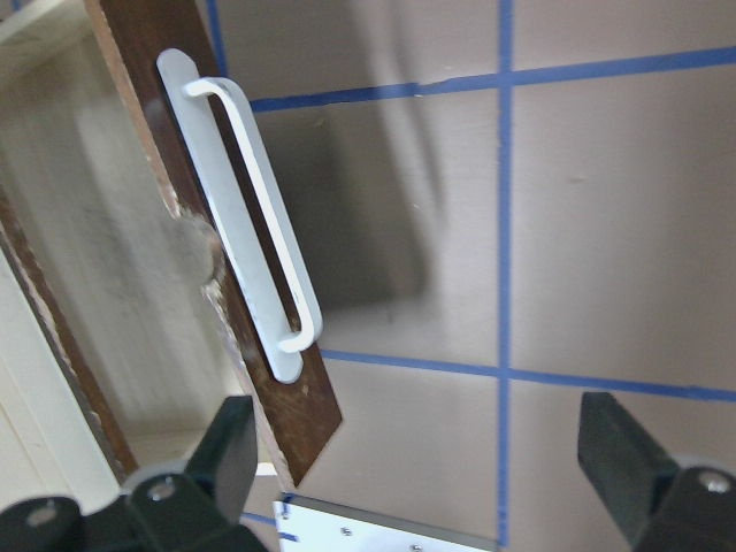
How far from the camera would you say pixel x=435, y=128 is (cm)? 40.3 centimeters
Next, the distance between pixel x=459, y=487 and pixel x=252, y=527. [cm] 28.3 centimeters
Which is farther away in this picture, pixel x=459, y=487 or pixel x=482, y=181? Pixel x=459, y=487
